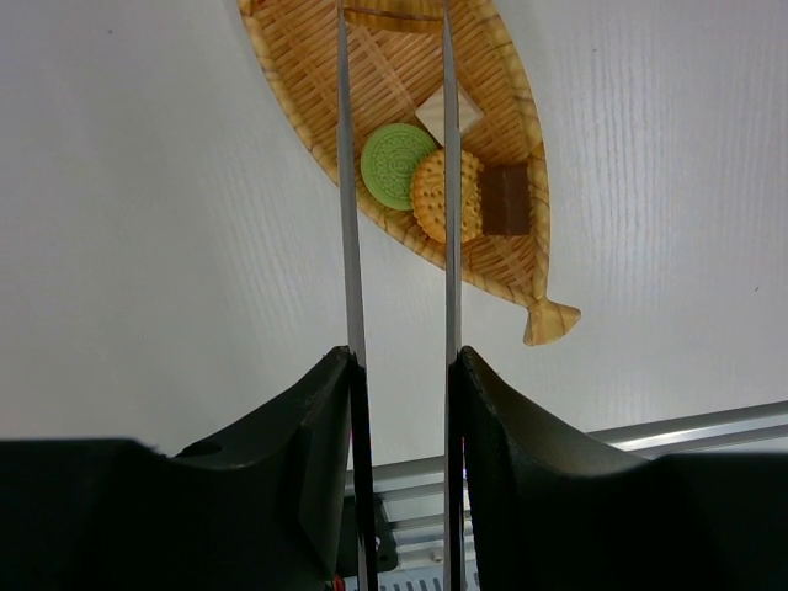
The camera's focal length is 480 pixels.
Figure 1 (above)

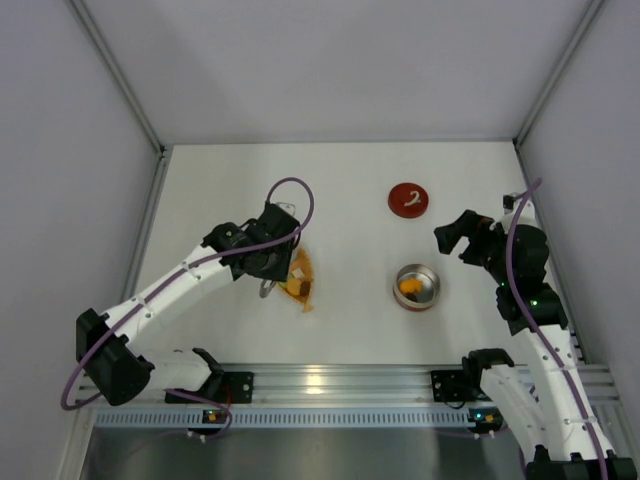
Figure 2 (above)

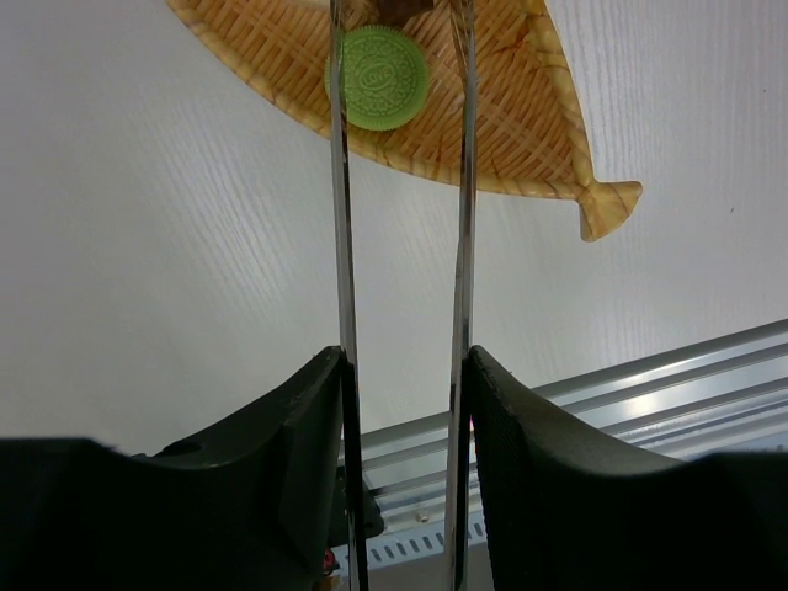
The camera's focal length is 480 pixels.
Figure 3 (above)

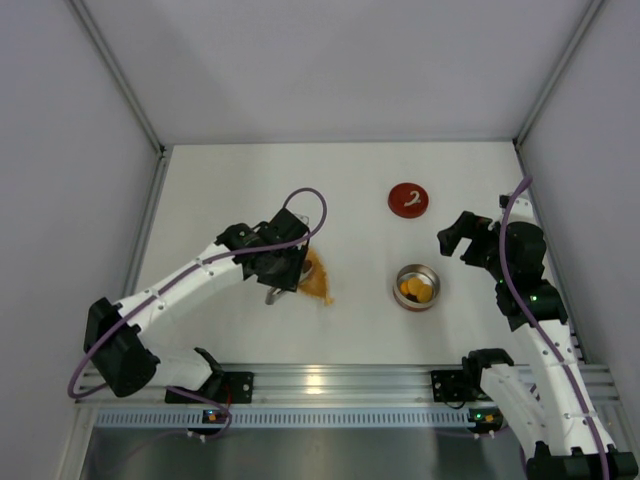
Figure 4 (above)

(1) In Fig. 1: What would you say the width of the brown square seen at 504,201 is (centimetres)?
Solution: 2.4 centimeters
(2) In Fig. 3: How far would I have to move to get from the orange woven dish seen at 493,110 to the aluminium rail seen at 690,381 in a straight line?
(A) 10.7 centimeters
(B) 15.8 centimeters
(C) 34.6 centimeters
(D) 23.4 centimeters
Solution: (D)
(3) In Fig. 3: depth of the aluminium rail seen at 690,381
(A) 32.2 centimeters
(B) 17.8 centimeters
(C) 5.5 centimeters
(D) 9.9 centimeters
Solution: (A)
